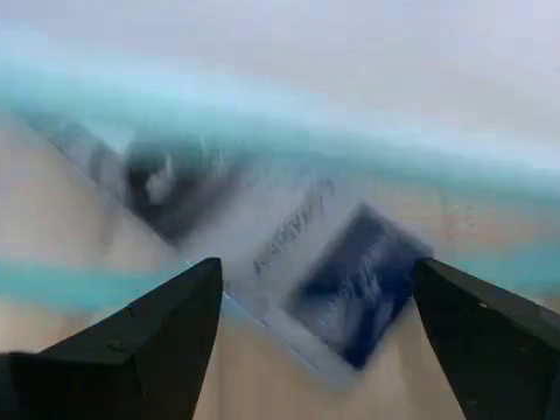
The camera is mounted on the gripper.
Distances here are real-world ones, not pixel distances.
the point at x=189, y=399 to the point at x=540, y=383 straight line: 6.7 cm
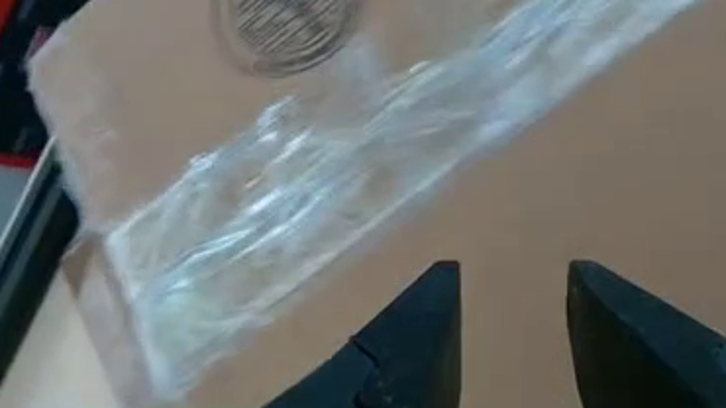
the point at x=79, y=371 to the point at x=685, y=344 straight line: 34.7 cm
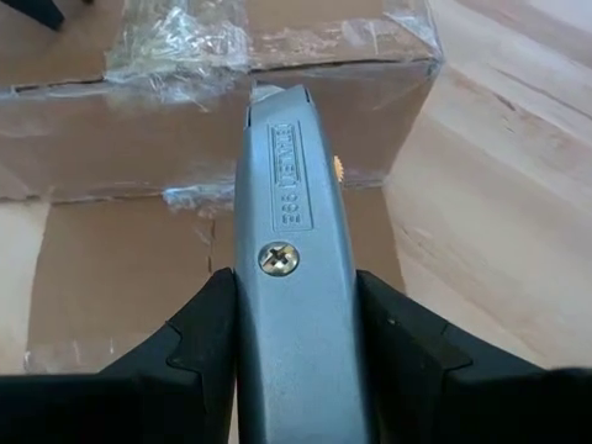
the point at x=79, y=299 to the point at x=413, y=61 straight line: 20.4 cm
